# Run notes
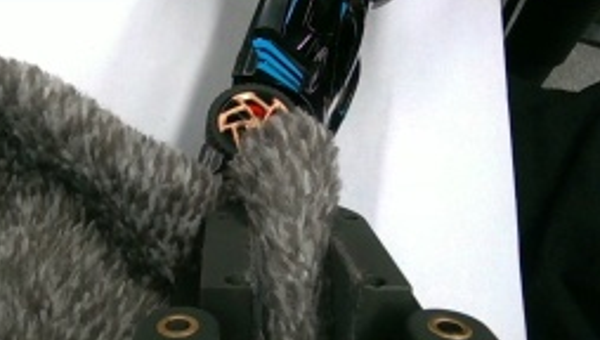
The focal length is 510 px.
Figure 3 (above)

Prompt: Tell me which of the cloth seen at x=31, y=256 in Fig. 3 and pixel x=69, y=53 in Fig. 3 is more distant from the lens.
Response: pixel x=69, y=53 in Fig. 3

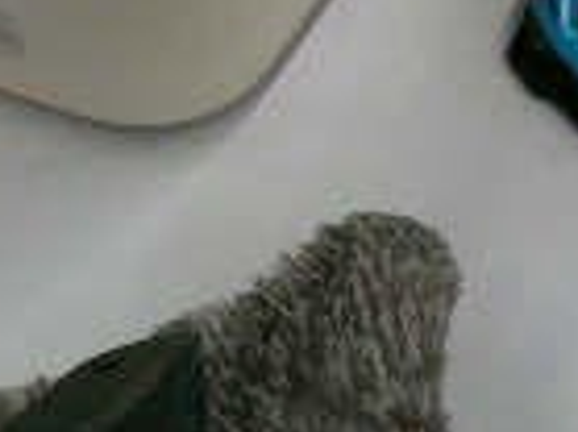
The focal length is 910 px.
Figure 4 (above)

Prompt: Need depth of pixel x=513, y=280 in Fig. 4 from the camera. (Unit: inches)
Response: around 8 inches

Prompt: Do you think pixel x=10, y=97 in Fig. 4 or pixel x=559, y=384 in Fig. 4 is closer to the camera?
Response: pixel x=559, y=384 in Fig. 4

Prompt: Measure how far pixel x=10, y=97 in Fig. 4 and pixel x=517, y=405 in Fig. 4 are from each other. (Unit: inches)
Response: around 6 inches

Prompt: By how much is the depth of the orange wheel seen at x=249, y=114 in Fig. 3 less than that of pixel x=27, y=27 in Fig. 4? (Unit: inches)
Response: 3 inches

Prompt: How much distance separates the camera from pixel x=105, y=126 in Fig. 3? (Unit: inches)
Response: around 5 inches

